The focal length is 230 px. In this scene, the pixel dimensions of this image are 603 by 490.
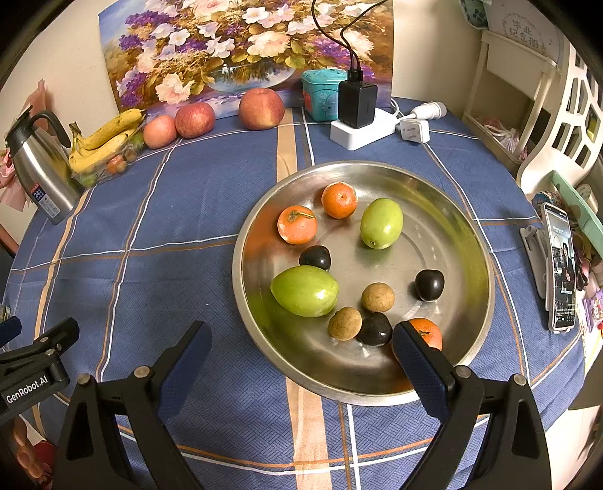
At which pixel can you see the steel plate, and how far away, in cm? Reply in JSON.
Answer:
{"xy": [486, 271], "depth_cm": 16.2}

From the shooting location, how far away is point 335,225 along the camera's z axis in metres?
0.232

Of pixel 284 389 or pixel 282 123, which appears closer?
pixel 284 389

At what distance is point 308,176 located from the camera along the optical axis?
23.1 centimetres

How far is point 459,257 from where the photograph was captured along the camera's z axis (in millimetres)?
194

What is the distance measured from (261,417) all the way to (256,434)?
16 millimetres

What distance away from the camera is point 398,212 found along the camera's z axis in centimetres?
19.2

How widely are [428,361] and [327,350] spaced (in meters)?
0.107

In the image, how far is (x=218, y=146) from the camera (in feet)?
1.059

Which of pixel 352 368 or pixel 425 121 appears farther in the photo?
pixel 425 121

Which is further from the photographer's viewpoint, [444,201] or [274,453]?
[444,201]

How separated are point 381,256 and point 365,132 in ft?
0.643

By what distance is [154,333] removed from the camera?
18.1cm

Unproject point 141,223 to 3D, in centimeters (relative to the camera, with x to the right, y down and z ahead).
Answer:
(-21.2, -4.8, 25.4)

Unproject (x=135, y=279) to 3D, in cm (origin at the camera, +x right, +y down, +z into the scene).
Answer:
(-18.5, 2.3, 21.2)

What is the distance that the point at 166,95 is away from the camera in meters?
0.323

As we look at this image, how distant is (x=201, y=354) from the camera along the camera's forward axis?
0.296 ft

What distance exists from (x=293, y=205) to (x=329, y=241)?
0.160 feet
